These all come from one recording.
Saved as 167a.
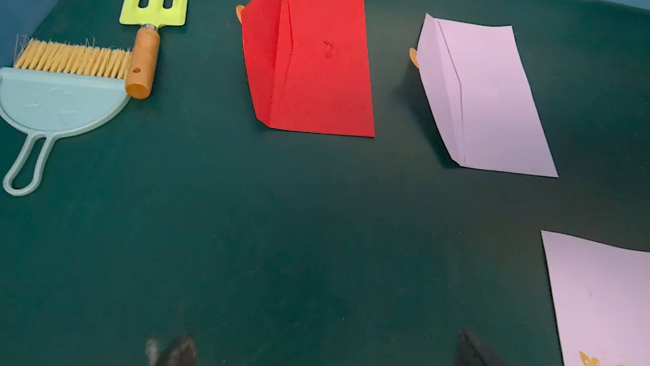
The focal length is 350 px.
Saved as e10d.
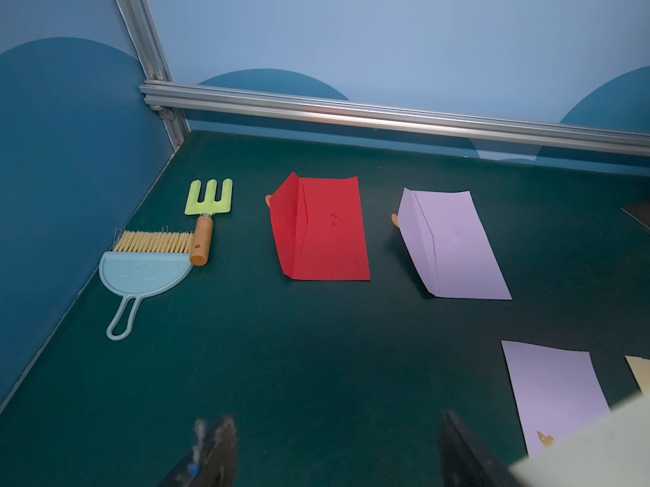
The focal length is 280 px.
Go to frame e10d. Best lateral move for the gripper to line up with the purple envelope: right.
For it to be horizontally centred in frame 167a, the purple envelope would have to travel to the left.
